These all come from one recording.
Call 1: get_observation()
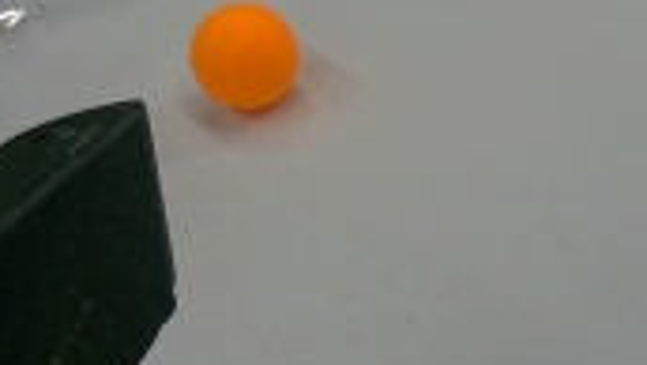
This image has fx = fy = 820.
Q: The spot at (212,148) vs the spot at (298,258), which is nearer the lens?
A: spot at (298,258)
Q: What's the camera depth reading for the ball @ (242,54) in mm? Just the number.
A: 312
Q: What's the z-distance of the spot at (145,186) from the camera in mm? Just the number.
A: 89
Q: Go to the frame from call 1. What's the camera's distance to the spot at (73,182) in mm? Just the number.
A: 78
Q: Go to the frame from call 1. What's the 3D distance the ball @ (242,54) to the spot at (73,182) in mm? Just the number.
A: 239
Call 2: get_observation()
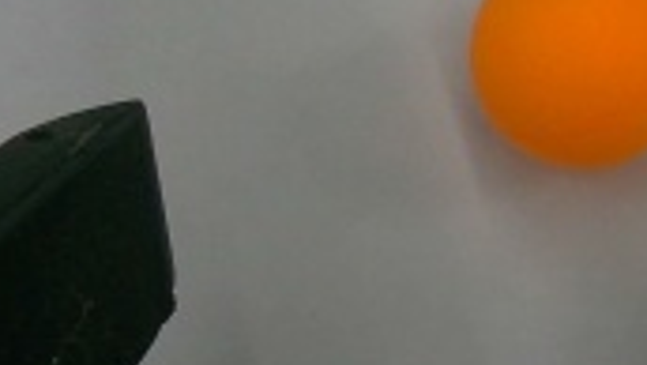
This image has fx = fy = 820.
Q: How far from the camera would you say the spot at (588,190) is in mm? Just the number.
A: 153
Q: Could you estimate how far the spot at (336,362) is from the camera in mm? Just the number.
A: 161
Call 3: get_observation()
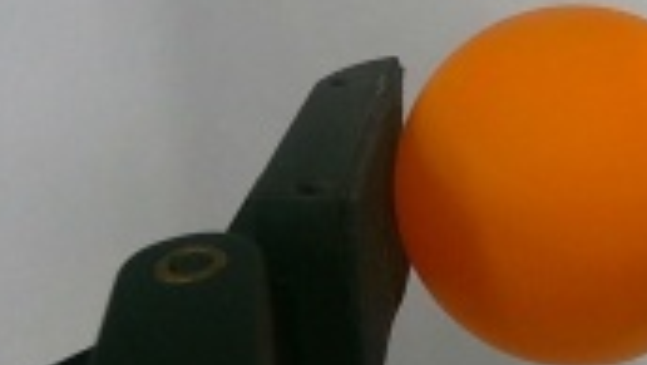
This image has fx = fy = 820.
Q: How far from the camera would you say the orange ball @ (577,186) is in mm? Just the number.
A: 84
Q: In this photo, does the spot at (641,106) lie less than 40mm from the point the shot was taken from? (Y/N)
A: N
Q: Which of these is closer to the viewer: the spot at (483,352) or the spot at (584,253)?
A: spot at (584,253)
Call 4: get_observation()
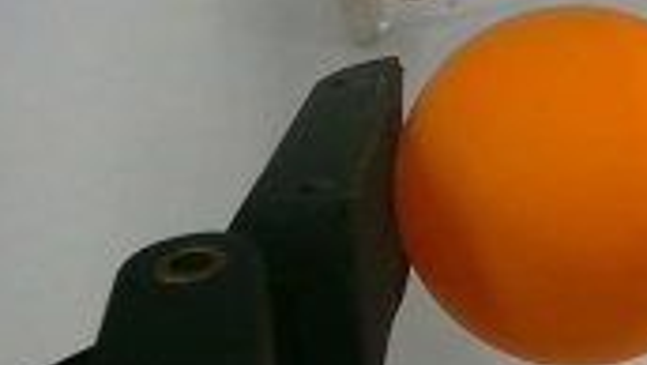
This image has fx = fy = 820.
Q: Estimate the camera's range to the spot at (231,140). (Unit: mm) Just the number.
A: 272
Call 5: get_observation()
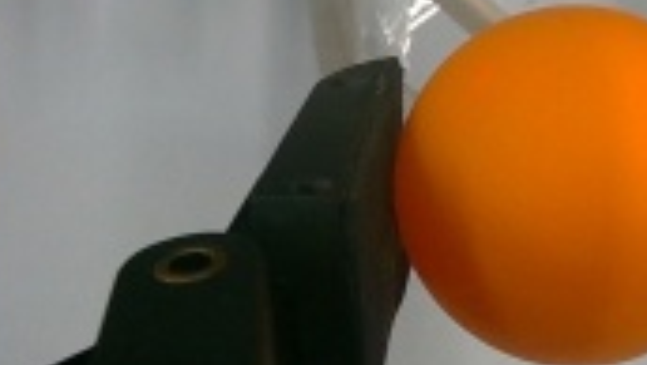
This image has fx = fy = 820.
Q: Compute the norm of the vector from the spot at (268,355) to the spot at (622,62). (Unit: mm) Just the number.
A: 51
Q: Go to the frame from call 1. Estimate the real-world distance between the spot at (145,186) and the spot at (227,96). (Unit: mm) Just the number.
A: 232
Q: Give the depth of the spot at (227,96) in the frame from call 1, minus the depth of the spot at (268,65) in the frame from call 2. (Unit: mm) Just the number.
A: 141
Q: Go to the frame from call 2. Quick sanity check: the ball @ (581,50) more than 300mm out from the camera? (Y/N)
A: N
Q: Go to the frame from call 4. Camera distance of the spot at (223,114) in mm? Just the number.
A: 274
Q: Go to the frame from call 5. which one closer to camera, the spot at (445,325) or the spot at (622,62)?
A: spot at (622,62)
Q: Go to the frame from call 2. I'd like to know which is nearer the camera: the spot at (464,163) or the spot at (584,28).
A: spot at (584,28)
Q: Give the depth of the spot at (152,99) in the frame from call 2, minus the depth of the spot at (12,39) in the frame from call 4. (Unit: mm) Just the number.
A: -117
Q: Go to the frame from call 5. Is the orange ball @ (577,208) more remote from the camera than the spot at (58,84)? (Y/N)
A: N
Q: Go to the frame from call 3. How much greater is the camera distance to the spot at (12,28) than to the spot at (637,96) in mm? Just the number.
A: 141
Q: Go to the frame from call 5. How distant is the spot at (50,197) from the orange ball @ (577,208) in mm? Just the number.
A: 316
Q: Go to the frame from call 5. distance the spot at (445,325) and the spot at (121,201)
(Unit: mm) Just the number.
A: 143
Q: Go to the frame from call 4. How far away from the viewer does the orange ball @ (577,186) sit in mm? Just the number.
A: 84
